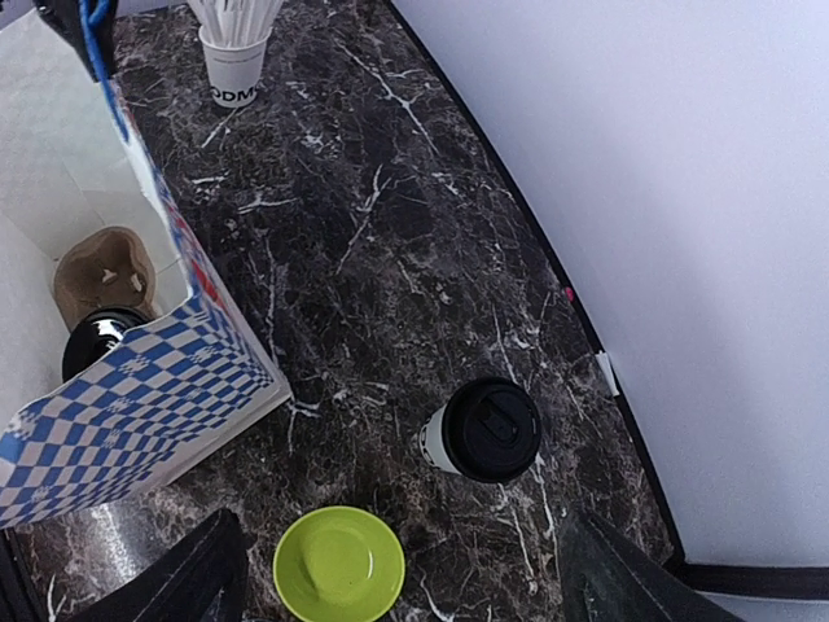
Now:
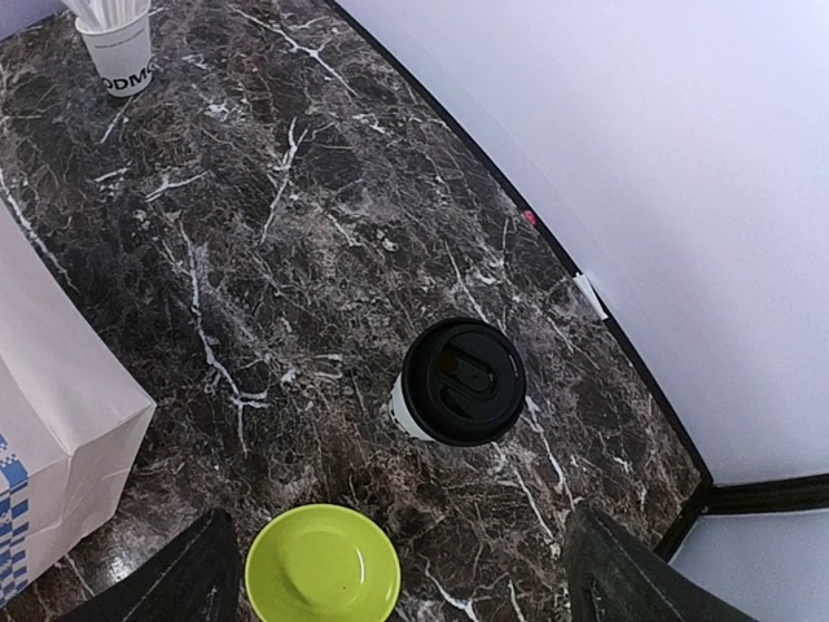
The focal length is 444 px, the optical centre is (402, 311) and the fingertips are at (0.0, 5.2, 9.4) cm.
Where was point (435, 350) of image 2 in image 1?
[476, 401]
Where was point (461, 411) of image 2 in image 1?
[485, 453]
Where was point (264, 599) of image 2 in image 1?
[284, 578]
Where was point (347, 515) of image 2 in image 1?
[369, 520]
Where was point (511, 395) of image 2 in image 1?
[526, 448]
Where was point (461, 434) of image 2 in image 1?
[482, 472]
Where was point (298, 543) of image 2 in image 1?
[320, 537]
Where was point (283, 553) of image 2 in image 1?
[305, 543]
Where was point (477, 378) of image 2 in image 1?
[503, 429]
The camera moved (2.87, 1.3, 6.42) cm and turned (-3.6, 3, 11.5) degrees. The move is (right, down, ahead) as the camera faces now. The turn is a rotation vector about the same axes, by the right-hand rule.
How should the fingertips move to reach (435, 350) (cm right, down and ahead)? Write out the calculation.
In image 1: (476, 401)
Lens distortion: too large to triangulate
Estimated depth ≈ 28.7 cm
Right of the camera = (x - centre x) × depth / focal length = (435 - 402) × 28.7 / 444 = 2.1 cm
Down from the camera = (y - centre y) × depth / focal length = (350 - 311) × 28.7 / 444 = 2.5 cm
From the fingertips = (right, down, depth) - fingertips = (2.1, 2.5, 28.7) - (0.0, 5.2, 9.4) = (2.1, -2.7, 19.3) cm
Between the fingers? no
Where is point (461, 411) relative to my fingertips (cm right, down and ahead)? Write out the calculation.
In image 1: (485, 453)
Lens distortion: too large to triangulate
Estimated depth ≈ 27.4 cm
Right of the camera ≈ 3.8 cm
Down from the camera ≈ 6.3 cm
From the fingertips = (right, down, depth) - fingertips = (3.8, 6.3, 27.4) - (0.0, 5.2, 9.4) = (3.8, 1.1, 18.0) cm
Between the fingers? no
